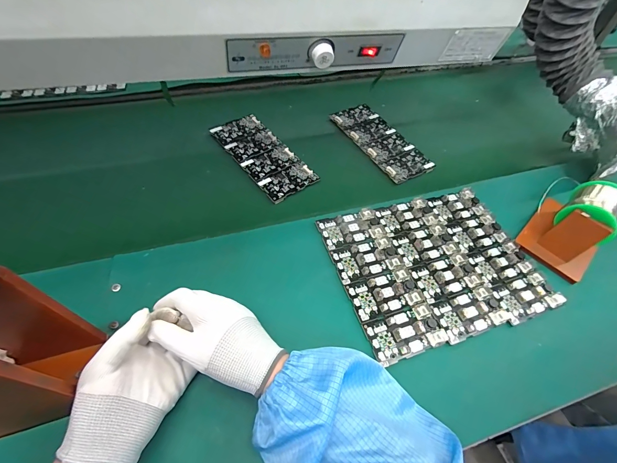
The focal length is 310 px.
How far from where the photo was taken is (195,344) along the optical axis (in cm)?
30.4

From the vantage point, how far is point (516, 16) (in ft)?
1.536

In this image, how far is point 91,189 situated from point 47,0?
37.8 centimetres

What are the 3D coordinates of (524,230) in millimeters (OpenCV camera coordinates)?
(347, 0, 501)

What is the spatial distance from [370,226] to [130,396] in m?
0.369

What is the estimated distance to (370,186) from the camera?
22.14 inches

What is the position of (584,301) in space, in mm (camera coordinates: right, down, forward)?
(391, 100, 439)

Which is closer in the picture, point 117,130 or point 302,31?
point 302,31

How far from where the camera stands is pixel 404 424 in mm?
310

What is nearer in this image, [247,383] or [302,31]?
[247,383]

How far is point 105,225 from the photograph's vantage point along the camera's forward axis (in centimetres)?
66.2

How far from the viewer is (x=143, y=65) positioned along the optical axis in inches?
14.33

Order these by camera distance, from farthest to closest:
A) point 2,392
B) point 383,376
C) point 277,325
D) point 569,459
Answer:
1. point 569,459
2. point 277,325
3. point 383,376
4. point 2,392

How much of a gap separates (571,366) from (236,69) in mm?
577

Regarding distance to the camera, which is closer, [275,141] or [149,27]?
[149,27]

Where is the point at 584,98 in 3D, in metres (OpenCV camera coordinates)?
(0.488, -0.235, 0.557)

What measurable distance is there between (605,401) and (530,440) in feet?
0.737

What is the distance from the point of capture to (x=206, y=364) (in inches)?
11.48

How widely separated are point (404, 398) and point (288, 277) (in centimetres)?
20.5

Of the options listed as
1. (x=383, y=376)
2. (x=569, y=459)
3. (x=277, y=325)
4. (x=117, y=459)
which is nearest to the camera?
(x=117, y=459)

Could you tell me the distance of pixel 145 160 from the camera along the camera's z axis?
0.637m

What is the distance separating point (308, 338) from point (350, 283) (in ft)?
0.310

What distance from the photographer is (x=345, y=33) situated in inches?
16.49
